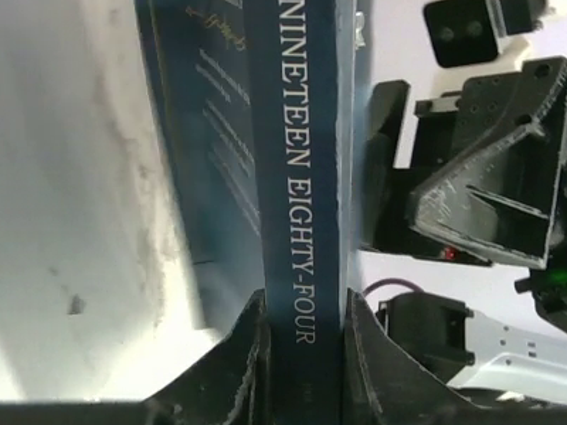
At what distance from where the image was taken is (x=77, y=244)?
0.731 ft

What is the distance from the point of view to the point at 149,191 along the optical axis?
277 mm

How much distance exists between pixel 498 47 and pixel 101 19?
204mm

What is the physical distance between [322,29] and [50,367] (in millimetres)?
172

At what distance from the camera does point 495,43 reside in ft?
0.99

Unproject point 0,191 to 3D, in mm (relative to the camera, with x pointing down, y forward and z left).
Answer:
(-7, 186, 92)

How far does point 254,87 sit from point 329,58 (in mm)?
13

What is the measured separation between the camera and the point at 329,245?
10.5cm

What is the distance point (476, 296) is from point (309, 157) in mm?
757

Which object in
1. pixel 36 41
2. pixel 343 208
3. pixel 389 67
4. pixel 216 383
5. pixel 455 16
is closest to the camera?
pixel 216 383

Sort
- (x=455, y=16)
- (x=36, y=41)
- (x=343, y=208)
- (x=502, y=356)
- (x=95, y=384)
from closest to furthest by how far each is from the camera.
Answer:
(x=343, y=208), (x=36, y=41), (x=95, y=384), (x=455, y=16), (x=502, y=356)

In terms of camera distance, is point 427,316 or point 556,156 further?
point 427,316

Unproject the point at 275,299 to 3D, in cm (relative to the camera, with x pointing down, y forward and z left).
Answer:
(1.7, 11.0, 0.1)

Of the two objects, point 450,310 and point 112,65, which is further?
point 450,310

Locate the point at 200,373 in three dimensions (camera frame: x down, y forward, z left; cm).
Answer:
(2.6, 8.9, 1.3)

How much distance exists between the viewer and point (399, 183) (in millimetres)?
307

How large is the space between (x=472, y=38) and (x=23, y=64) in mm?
230

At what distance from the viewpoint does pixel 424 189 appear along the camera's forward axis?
0.689 feet

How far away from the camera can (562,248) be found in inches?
13.69

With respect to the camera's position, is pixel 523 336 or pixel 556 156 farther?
pixel 523 336

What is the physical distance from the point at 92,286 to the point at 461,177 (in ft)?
0.51

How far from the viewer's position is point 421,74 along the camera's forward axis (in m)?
0.70

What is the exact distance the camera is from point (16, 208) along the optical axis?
193 millimetres
